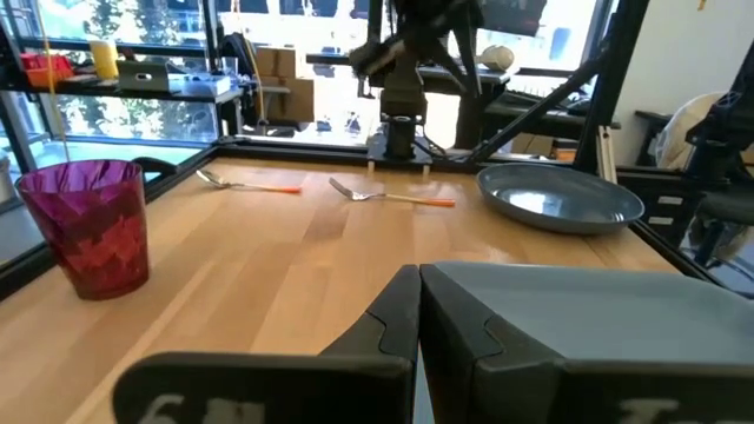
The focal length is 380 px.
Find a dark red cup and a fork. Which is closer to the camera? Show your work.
Dark red cup: pixel (83, 196), depth ≈ 31.7 cm
Fork: pixel (357, 196), depth ≈ 62.8 cm
Comparison: 31.7 < 62.8
Closer: dark red cup
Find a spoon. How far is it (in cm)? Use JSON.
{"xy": [207, 176], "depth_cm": 65.0}
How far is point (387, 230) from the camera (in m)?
0.530
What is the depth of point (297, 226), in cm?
52.7
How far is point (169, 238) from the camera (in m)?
0.476
